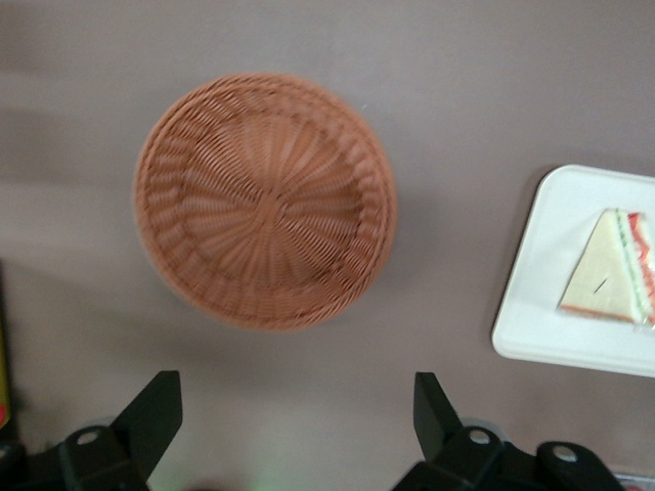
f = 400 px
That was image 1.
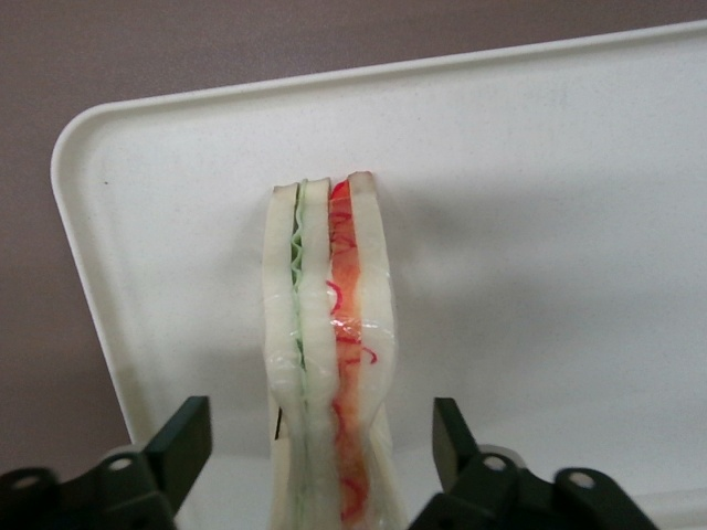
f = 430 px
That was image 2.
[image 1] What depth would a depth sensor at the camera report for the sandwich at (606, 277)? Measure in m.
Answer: 0.520
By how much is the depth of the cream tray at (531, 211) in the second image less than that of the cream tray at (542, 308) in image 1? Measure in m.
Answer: 0.328
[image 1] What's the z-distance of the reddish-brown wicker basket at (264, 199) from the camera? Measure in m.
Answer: 0.484
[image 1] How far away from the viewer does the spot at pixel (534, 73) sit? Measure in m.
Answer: 0.446
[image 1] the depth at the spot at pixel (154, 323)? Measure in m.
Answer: 0.554
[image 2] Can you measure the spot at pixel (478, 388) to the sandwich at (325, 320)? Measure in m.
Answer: 0.118
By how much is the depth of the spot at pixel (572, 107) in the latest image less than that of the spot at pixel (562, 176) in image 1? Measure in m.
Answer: 0.284
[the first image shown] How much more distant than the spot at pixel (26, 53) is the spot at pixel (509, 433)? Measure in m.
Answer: 0.157
